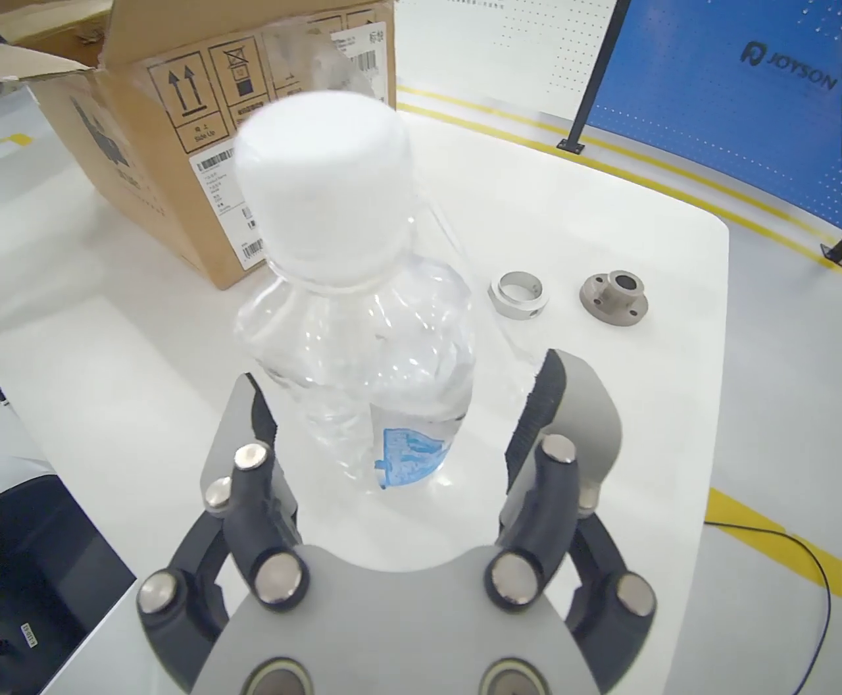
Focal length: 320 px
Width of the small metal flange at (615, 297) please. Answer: 46 millimetres
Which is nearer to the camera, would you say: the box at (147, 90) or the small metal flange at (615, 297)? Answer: the box
